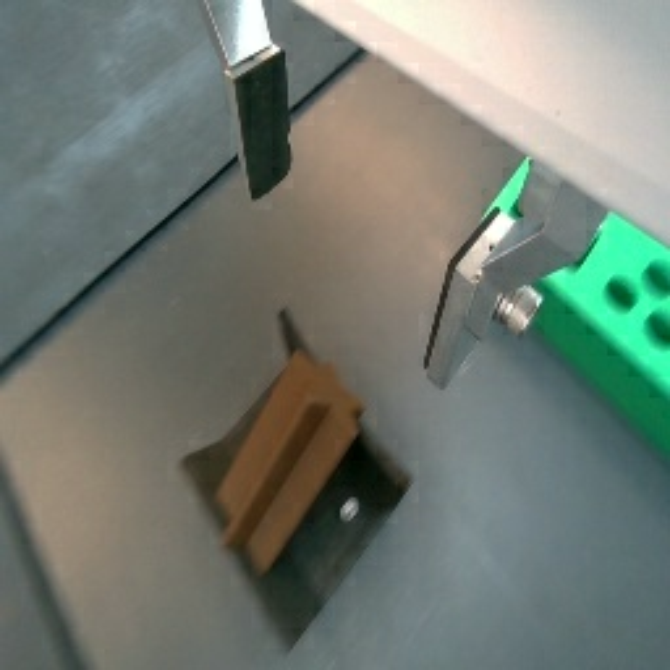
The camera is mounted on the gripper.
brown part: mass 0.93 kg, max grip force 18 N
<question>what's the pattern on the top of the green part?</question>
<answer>round holes</answer>
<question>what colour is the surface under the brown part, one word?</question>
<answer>Grey</answer>
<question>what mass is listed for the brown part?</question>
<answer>The brown part's mass is listed as 0.93 kg.</answer>
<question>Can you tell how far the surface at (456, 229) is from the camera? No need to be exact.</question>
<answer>380 mm</answer>
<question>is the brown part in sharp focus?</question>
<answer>No, it looks a bit blurry.</answer>
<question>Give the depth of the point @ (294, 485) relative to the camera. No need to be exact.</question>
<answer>249 mm</answer>
